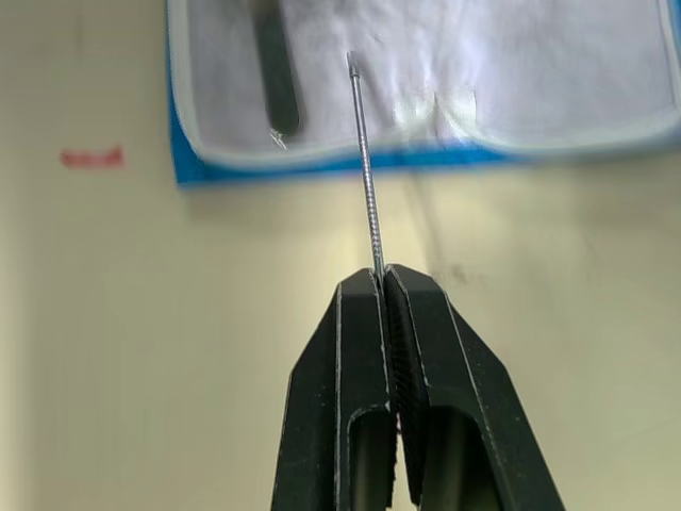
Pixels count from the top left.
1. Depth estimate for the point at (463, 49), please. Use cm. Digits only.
14.3
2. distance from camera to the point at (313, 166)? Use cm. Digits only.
14.1
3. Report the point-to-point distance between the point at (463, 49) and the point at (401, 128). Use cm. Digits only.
3.6
